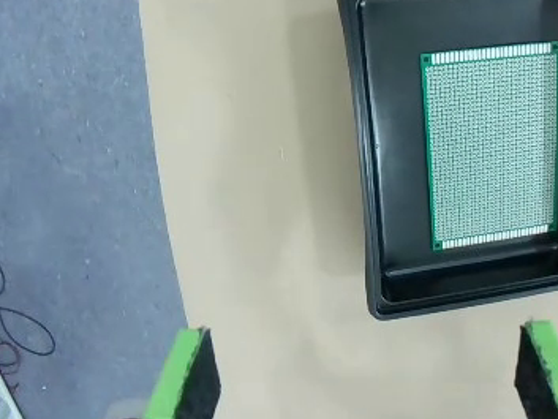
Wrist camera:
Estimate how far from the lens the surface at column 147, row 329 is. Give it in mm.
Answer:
That's 1466 millimeters.
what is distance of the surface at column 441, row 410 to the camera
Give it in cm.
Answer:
Around 40.0 centimeters.
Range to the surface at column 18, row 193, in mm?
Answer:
Looks like 1297 millimeters.
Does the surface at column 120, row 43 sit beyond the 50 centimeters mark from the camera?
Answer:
yes
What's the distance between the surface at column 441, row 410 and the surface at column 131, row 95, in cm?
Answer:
Just about 96.8 centimeters.
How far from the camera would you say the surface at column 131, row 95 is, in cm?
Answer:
117.3 centimeters, roughly.
